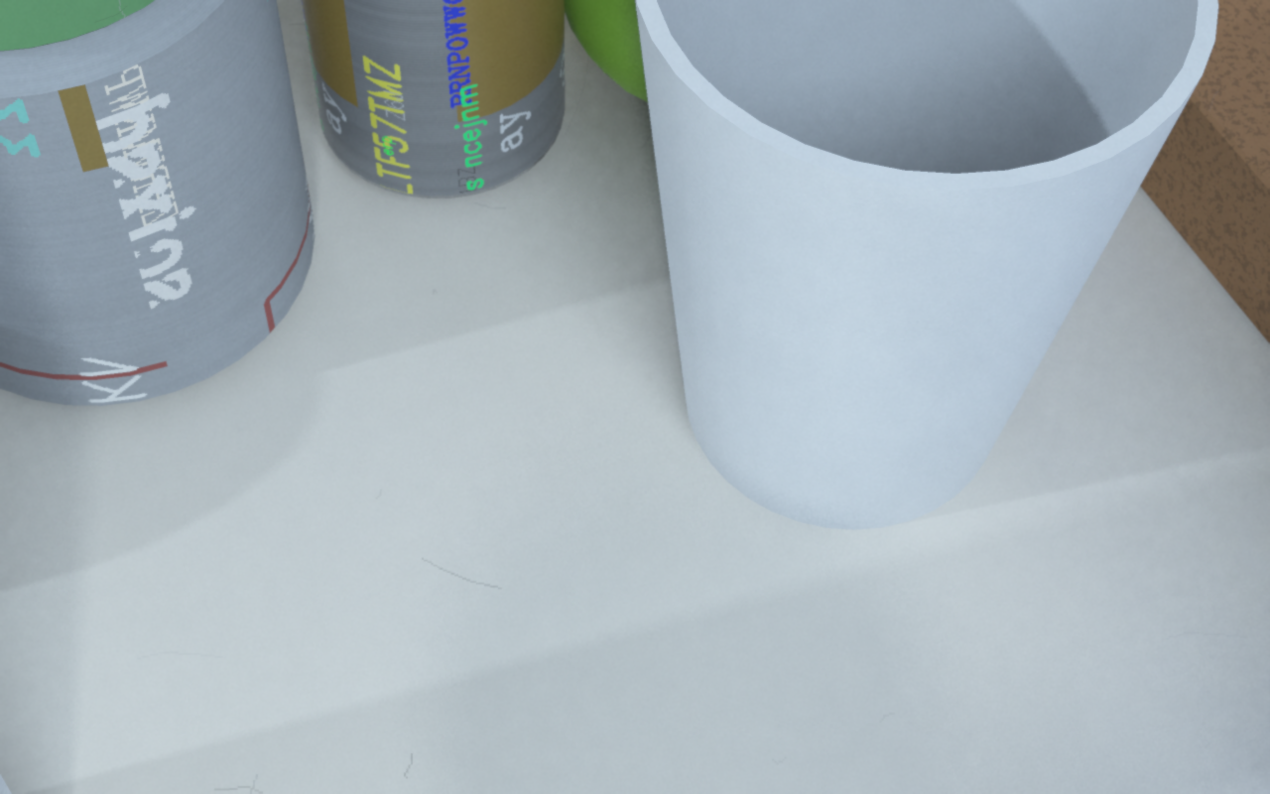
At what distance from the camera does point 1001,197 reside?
0.268 metres

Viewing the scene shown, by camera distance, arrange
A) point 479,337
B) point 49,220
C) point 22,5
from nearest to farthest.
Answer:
1. point 22,5
2. point 49,220
3. point 479,337

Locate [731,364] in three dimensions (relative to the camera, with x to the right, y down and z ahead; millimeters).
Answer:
(17, -6, 330)

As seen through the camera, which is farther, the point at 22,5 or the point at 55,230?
the point at 55,230

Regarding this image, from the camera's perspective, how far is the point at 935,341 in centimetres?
30.3

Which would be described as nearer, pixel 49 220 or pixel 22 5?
pixel 22 5

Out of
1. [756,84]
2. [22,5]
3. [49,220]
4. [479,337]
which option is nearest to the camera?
[22,5]

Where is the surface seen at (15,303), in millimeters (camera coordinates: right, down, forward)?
(-110, -17, 344)

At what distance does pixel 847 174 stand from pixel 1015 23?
0.285 ft

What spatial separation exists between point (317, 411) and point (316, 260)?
38 mm

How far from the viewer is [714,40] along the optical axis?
33.4 centimetres

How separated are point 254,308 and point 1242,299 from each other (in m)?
0.198

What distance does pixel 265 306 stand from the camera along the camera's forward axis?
373mm

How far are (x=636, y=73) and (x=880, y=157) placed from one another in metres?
0.057

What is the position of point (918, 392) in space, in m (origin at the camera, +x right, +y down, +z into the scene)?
(0.047, -0.001, 0.317)

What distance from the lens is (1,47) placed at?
29.7 cm

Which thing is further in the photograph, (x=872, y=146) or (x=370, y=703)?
(x=872, y=146)

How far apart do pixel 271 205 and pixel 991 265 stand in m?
0.142

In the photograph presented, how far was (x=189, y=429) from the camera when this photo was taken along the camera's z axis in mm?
374

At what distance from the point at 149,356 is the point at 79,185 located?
49 mm

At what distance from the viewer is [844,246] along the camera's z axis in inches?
11.09

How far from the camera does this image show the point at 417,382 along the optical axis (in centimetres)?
38.1

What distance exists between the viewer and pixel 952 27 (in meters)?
0.345
